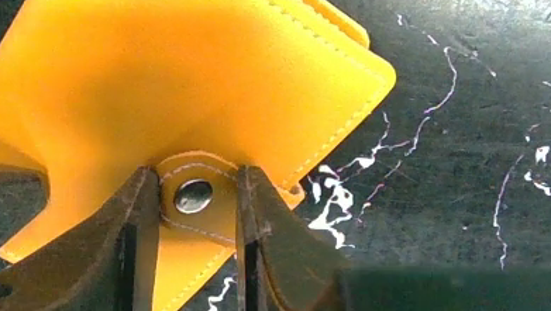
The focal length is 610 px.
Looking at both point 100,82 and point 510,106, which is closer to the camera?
point 100,82

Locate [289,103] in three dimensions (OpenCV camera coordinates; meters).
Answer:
(0.003, -0.012, 0.137)

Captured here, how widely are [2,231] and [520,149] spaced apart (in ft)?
0.426

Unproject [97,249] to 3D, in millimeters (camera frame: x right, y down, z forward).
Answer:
(-27, 14, 91)

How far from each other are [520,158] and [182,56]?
92 millimetres

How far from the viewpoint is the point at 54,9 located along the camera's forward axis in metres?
0.125

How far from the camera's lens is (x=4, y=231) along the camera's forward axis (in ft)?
0.462

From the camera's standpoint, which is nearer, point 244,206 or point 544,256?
point 244,206

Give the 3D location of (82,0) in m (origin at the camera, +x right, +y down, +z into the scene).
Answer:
(-0.041, -0.032, 0.123)

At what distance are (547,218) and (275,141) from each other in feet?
0.269

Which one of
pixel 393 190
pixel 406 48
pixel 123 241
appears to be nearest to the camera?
pixel 123 241

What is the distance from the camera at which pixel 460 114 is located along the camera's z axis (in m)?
0.157

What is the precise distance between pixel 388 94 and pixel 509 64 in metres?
0.029

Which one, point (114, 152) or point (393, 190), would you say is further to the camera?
point (393, 190)

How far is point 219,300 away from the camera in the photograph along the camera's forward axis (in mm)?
195

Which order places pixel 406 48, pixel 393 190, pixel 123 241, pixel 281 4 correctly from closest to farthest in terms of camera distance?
pixel 123 241 < pixel 281 4 < pixel 406 48 < pixel 393 190

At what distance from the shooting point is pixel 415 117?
158mm

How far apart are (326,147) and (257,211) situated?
0.039 meters

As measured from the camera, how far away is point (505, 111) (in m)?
0.156

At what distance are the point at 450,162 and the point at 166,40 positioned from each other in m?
0.082

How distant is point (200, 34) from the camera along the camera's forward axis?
12.6cm

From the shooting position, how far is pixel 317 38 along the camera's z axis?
12.9 cm

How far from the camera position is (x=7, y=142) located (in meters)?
0.144
